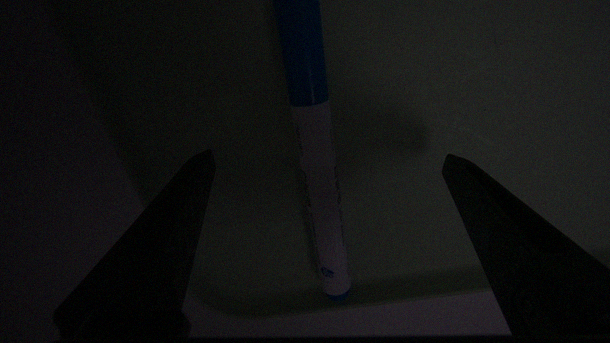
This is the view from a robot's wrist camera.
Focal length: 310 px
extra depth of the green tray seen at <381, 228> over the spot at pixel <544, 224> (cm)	7.7
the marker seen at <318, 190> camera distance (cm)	13.3
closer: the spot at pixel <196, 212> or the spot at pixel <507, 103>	spot at pixel <196, 212>
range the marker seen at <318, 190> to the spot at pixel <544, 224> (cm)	7.8
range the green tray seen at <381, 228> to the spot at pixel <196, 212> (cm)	9.6
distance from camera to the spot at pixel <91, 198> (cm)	15.6
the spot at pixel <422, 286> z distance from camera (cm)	17.0
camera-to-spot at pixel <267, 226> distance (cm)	15.9
